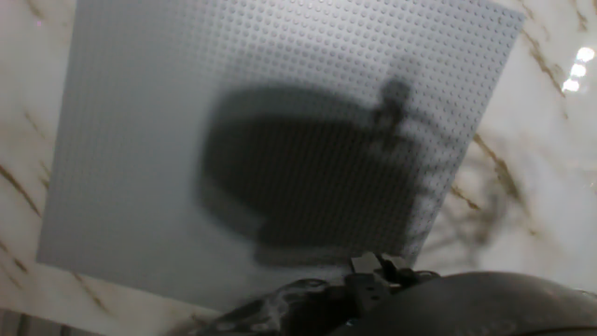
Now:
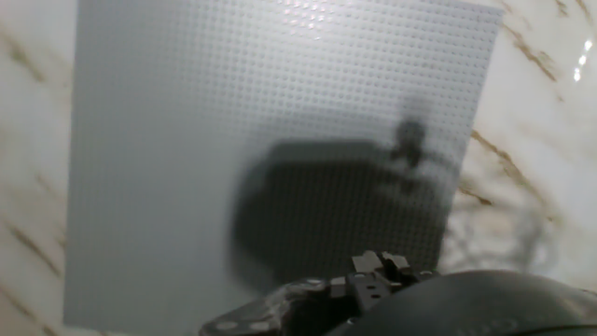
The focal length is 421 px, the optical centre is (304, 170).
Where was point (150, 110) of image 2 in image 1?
[152, 62]
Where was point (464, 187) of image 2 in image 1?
[455, 188]
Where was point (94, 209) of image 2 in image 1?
[82, 155]
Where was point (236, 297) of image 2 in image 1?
[214, 261]
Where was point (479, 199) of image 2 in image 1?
[469, 202]
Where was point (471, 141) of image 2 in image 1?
[472, 143]
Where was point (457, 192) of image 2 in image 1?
[447, 191]
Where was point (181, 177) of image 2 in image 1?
[175, 136]
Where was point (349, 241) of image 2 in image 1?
[334, 223]
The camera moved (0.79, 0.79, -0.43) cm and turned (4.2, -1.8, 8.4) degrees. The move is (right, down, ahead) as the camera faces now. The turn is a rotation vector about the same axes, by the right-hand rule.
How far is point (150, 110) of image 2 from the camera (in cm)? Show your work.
Same point in image 1: (152, 62)
Lens distortion: small
Corrected for the turn = (152, 62) rotated by (-4.2, 1.8, -8.4) degrees = (157, 117)
Shift in x = 157 - 150 = 7 px, too small to triangulate
Estimated depth ≈ 40.3 cm
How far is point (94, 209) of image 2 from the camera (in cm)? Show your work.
Same point in image 1: (82, 155)
Lens distortion: small
Corrected for the turn = (82, 155) rotated by (-4.2, 1.8, -8.4) degrees = (100, 217)
Shift in y = 217 - 209 = 8 px, too small to triangulate
Estimated depth ≈ 42.4 cm
